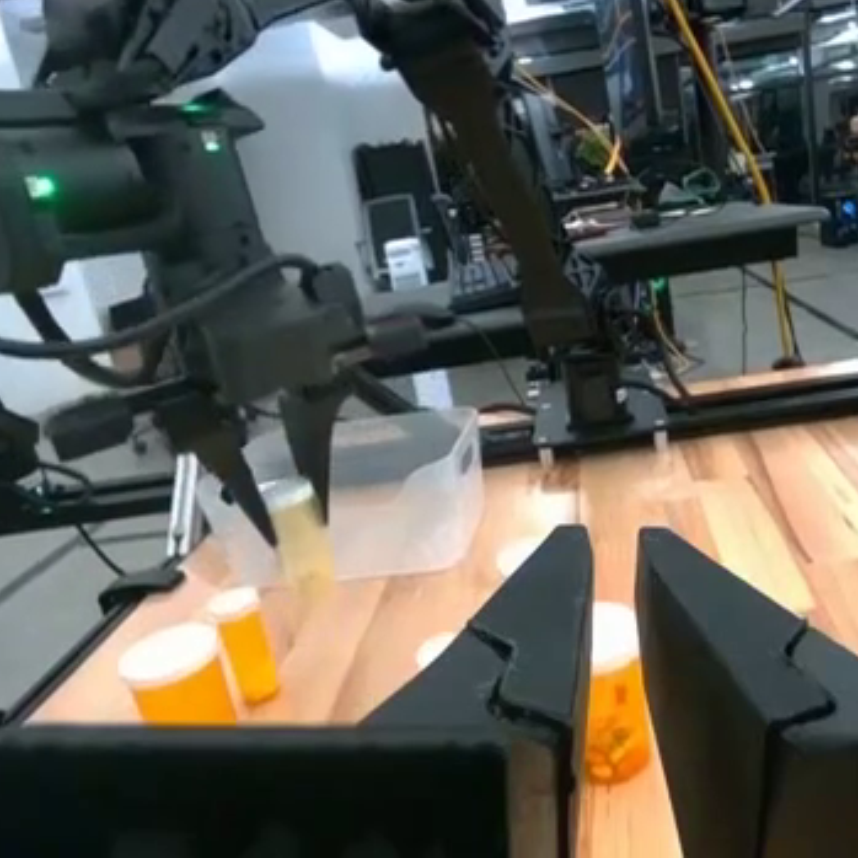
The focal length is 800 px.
<question>In which direction and by how much should the end effector translate sideways to align with the white cap at (170, 652)? Round it. Say it as you would aloud.</question>
<answer>Left by twenty centimetres</answer>
<question>From this vantage point, how far off is the white cap at (170, 652)? Round it. Say it as you would aloud.</question>
<answer>Thirty-nine centimetres</answer>
